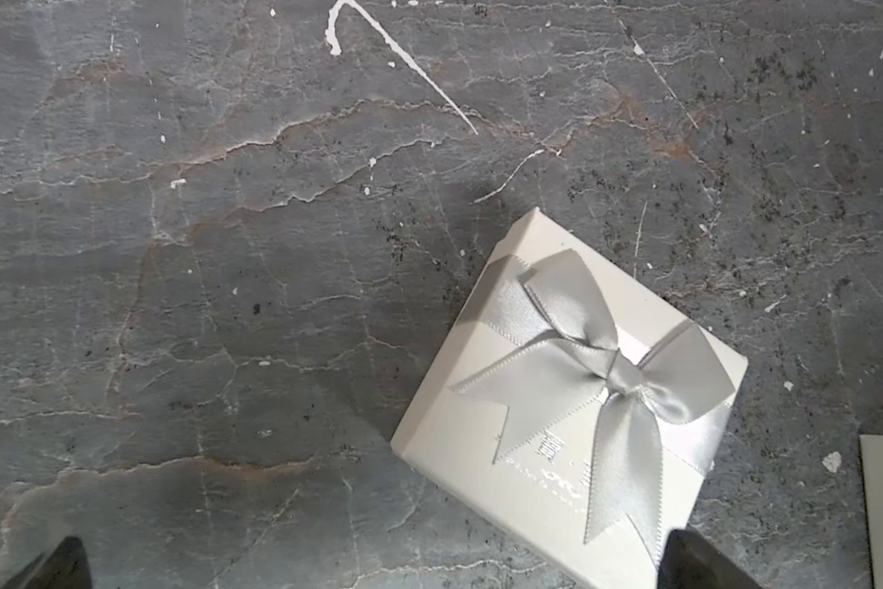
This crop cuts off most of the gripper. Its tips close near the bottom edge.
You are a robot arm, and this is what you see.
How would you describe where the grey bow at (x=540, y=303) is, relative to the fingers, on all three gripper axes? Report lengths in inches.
Right: 1.7 inches, up: 0.2 inches and forward: 2.8 inches
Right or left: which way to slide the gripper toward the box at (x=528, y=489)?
Right
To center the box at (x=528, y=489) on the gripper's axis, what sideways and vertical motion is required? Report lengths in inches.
Right: 1.5 inches and down: 1.1 inches
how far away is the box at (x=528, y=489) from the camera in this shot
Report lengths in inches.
5.8 inches
